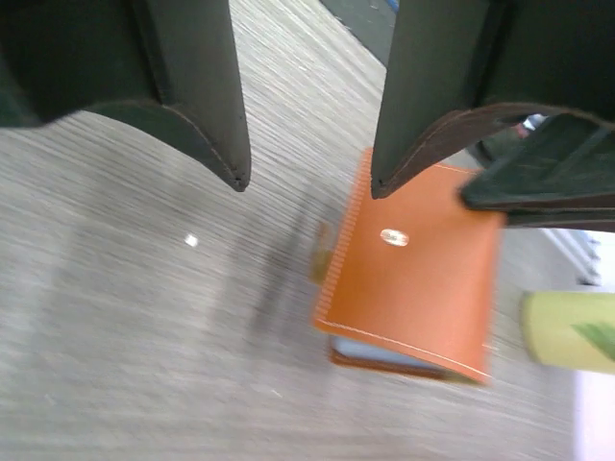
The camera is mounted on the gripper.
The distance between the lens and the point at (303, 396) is 21.7 centimetres.
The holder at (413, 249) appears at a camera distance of 17.2 centimetres.
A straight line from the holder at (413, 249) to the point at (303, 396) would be 11.1 centimetres long.
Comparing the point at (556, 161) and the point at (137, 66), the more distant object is the point at (556, 161).
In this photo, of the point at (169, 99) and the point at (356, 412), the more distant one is the point at (356, 412).
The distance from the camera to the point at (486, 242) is 17.5 centimetres.
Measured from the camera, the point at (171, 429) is 16.9 centimetres away.
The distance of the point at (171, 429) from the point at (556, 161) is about 21.5 centimetres.
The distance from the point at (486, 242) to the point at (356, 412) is 14.1 centimetres.
